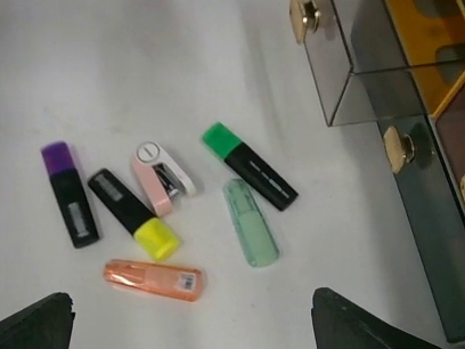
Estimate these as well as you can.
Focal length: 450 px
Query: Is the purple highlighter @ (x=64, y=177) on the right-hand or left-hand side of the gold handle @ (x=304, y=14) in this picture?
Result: Left.
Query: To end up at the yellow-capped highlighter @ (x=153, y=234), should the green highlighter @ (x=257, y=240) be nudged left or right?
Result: Left.
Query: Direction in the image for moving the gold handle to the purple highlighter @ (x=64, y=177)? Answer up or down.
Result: Down.
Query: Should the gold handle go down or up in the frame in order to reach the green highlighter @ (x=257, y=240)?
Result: Down.
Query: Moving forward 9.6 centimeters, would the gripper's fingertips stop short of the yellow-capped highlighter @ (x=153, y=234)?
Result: Yep.
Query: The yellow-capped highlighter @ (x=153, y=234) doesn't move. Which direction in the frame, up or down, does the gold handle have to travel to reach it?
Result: Down.
